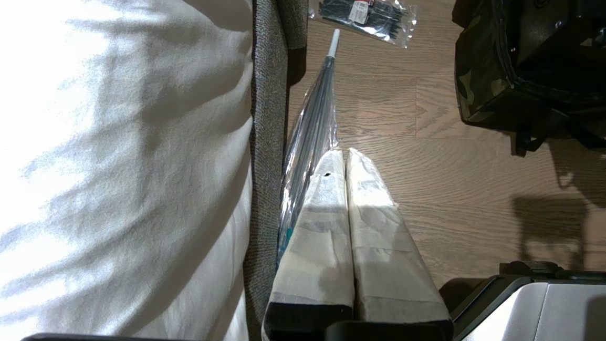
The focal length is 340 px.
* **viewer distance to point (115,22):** 0.160 m
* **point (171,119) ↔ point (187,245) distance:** 0.079 m
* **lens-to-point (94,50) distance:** 0.152 m
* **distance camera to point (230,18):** 0.298 m
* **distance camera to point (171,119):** 0.207 m
